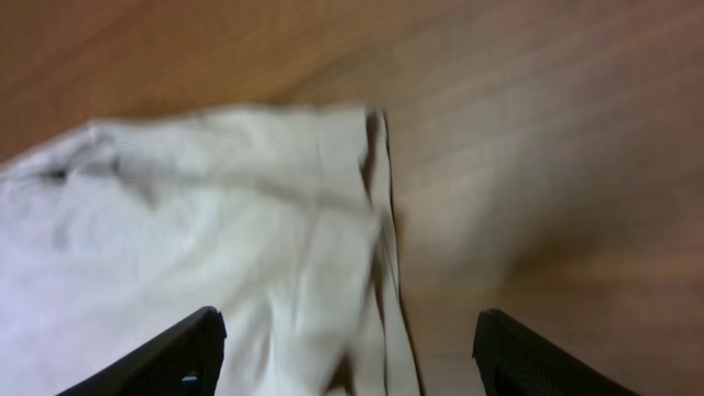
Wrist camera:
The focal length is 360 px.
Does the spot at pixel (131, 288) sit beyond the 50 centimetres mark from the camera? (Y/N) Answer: N
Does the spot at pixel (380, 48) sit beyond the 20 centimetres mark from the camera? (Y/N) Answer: N
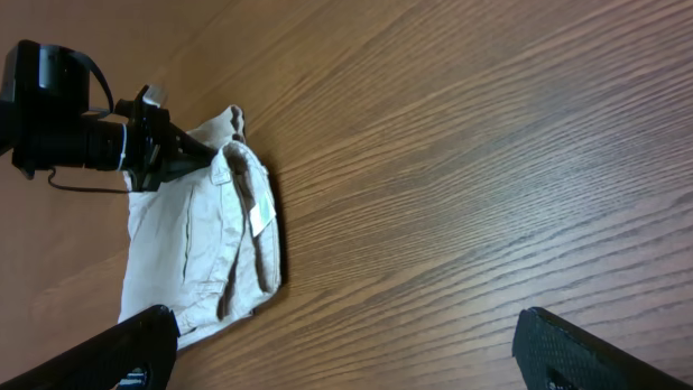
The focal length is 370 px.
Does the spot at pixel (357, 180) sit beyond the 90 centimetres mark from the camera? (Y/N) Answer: N
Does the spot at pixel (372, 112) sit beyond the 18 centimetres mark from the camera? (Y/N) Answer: Y
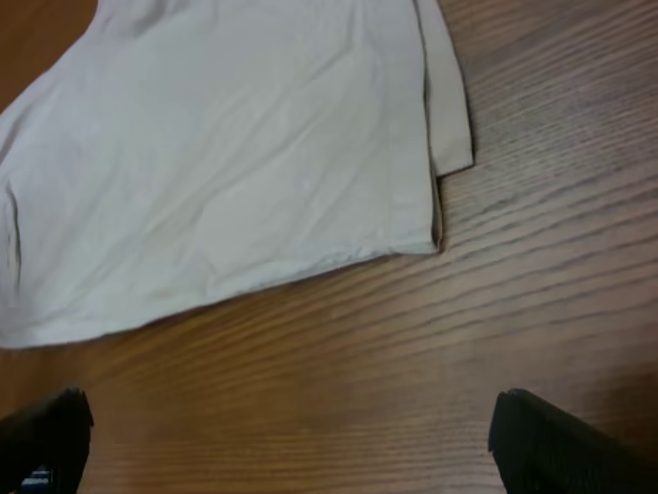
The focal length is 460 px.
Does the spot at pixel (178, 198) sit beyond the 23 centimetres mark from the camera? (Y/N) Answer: Y
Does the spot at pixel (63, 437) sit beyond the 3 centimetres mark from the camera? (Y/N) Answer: Y
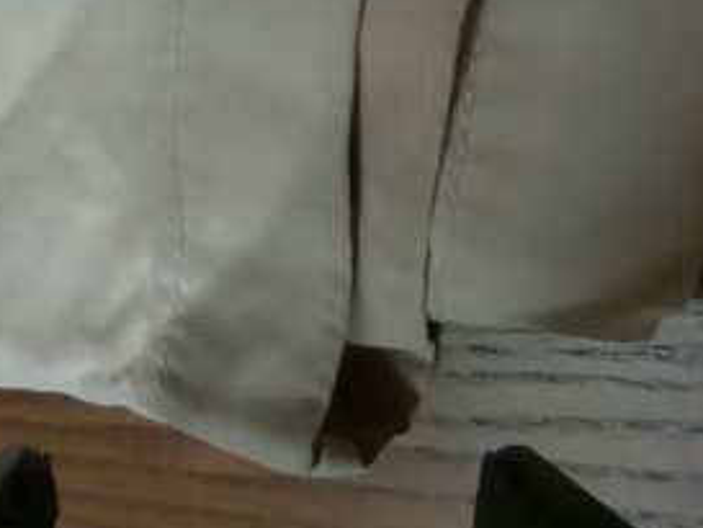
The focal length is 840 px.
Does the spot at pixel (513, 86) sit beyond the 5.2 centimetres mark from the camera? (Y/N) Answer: Y
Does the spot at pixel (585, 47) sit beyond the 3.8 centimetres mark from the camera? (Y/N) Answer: Y
